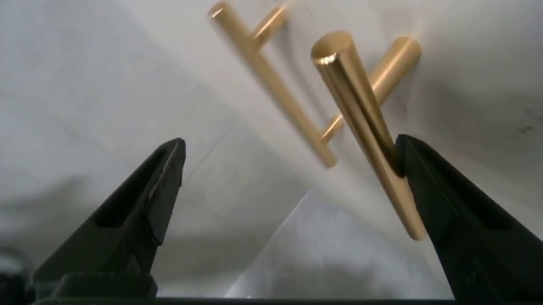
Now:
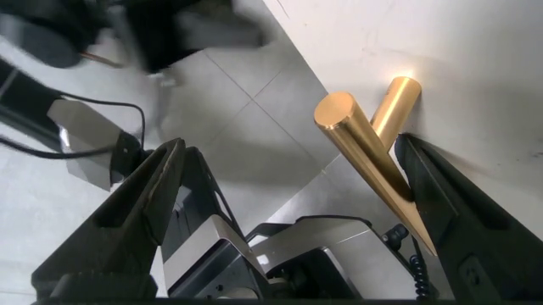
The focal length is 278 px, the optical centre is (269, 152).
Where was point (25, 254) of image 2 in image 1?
out of view
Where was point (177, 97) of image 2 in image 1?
[86, 203]
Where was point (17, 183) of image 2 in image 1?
out of view
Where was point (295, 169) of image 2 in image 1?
[236, 251]
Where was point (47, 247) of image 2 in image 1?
out of view
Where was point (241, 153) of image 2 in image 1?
[171, 247]
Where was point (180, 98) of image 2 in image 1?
[89, 204]
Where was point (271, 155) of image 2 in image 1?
[207, 243]
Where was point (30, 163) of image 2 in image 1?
out of view
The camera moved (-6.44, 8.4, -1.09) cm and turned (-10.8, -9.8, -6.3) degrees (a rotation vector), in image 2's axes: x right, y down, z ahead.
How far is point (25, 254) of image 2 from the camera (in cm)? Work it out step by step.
Match in image 1: out of view, so can't triangulate
Depth ≈ 73.7 cm
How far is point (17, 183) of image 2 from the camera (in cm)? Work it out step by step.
Match in image 1: out of view, so can't triangulate
Depth ≈ 62.0 cm
